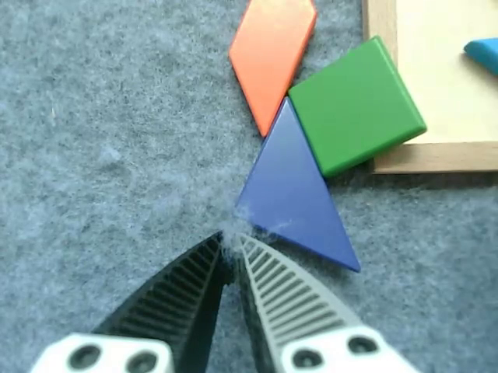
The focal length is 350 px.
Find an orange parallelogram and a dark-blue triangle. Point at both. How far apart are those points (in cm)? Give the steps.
Orange parallelogram: at (272, 50), depth: about 12.6 cm
Dark-blue triangle: at (294, 195), depth: about 12.0 cm
Offset in the image plane: about 5.2 cm
Depth offset = 12.6 - 12.0 = 0.6 cm
Total distance = sqrt(offset in the image plane^2 + depth offset^2) = sqrt(5.2^2 + 0.6^2) = 5.2 cm
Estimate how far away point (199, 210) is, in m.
0.134
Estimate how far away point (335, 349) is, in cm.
7.1
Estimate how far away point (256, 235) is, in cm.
12.2
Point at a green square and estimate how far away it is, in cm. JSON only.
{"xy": [355, 105], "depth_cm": 11.6}
